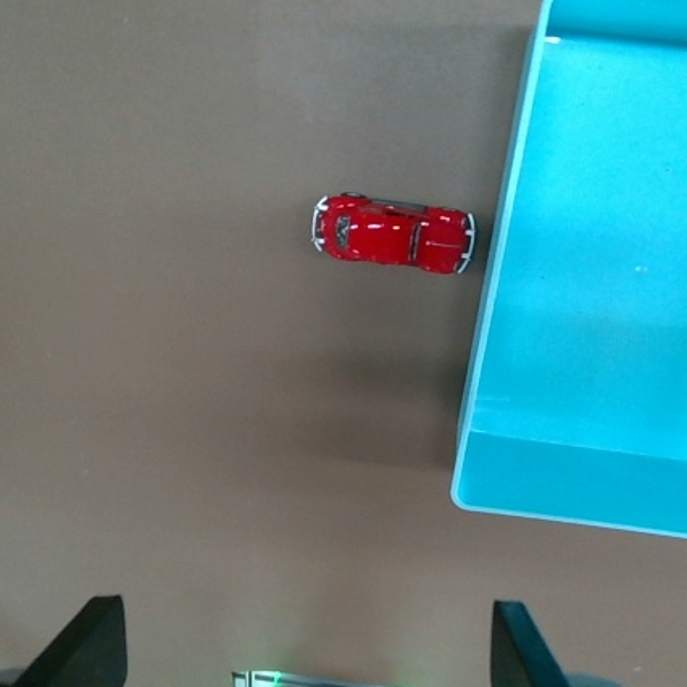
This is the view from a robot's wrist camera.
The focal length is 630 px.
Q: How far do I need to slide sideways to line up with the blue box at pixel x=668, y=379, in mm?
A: right: 260 millimetres
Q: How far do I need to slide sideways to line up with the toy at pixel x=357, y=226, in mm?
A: right: 15 millimetres
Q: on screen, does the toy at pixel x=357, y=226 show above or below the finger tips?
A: above
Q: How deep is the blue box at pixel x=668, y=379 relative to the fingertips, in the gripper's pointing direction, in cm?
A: around 32.8 centimetres
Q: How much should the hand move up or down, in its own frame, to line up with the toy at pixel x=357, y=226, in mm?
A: up: 141 millimetres
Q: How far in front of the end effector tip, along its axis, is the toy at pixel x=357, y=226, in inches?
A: around 11.3 inches
